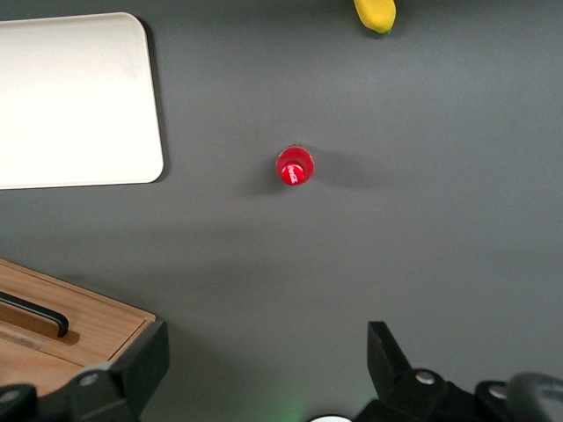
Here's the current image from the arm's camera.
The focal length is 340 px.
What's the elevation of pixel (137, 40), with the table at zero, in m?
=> 0.000 meters
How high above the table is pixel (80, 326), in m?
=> 0.087 meters
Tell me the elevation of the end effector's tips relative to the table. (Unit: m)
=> 0.433 meters
